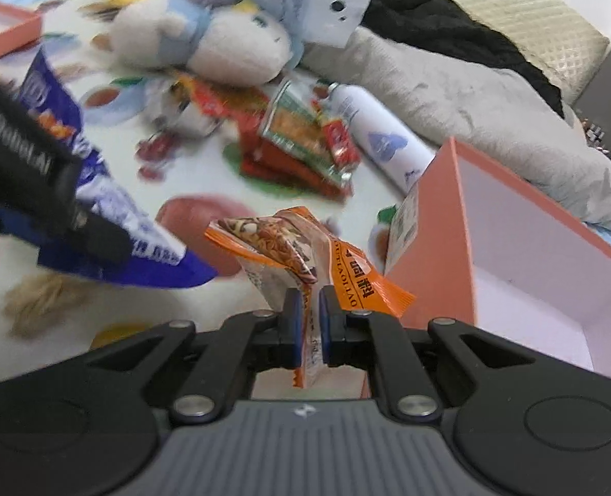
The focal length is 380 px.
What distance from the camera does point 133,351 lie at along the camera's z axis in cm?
7.7

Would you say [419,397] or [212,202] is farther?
[212,202]

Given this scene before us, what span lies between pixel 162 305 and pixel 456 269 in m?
0.184

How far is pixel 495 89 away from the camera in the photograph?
67.3cm

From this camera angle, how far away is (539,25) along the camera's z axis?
137.4 centimetres

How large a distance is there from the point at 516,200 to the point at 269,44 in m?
0.331

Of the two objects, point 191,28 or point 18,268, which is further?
point 191,28

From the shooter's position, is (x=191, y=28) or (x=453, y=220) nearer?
(x=453, y=220)

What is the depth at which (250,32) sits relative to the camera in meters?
0.384

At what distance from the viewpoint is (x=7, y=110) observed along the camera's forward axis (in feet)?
0.201

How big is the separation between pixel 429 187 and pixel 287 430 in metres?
0.303

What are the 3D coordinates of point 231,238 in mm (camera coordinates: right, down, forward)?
(-30, -4, 155)

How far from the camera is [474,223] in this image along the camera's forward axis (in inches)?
14.96

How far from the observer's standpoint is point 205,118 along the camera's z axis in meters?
0.346

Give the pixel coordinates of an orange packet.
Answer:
(296, 247)

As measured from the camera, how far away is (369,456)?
4.8 cm

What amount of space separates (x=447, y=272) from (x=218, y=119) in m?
0.273

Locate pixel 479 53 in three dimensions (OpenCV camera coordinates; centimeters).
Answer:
(40.0, -43.3, 71.9)
